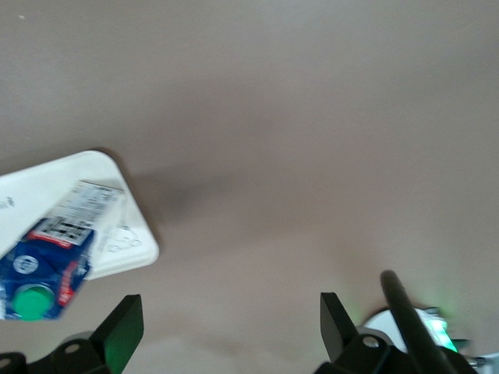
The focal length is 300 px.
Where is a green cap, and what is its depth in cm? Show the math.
Pixel: (32, 301)
Endpoints: (19, 316), (44, 286)
Span in the image = √((44 - 19)² + (316 - 286)²) = 39 px
True span ≈ 3.8 cm
Depth = focal length · true span / span in the image = 300 · 3.8 / 39 = 29.2 cm
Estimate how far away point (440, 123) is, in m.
0.451
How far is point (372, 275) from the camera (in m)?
0.579
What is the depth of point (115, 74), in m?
0.408
